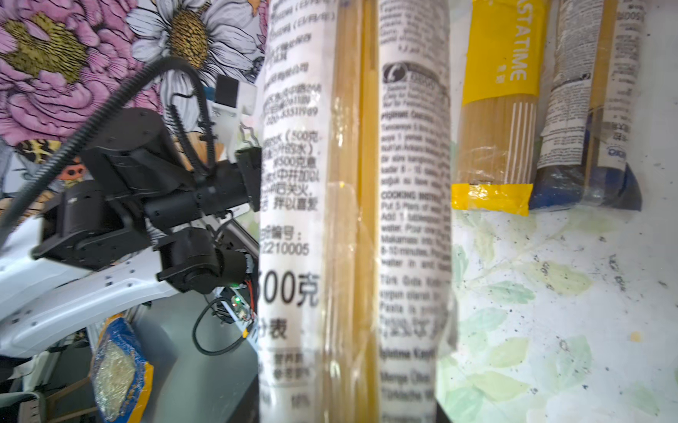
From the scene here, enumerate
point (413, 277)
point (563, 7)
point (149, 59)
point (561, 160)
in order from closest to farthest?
point (413, 277) < point (561, 160) < point (563, 7) < point (149, 59)

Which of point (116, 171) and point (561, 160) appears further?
point (561, 160)

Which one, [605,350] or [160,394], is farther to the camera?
[160,394]

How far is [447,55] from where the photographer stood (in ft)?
0.274

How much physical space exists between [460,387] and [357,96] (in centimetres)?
32.7

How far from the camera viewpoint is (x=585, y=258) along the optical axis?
25.7 centimetres

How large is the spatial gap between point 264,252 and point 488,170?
0.293 m

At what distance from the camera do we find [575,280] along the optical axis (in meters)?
0.257

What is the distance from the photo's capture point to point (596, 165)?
242mm

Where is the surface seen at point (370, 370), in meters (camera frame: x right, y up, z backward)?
(0.007, -0.036, -0.061)

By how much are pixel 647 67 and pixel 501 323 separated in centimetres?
28.4

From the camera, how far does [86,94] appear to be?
0.481 m

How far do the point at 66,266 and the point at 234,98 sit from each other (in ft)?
0.754

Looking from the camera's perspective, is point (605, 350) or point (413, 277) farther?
point (605, 350)

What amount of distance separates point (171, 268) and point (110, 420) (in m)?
0.516

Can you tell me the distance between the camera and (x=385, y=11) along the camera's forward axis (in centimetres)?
7.9

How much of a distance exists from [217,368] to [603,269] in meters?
0.580

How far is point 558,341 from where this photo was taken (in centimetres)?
25.3

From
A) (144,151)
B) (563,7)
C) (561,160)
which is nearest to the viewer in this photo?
(144,151)

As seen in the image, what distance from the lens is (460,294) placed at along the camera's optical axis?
0.306 metres

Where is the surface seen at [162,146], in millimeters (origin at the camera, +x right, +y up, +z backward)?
(-159, 55, -234)

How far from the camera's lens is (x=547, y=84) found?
1.012 feet

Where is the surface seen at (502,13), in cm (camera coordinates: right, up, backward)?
(19.8, 22.4, -32.0)
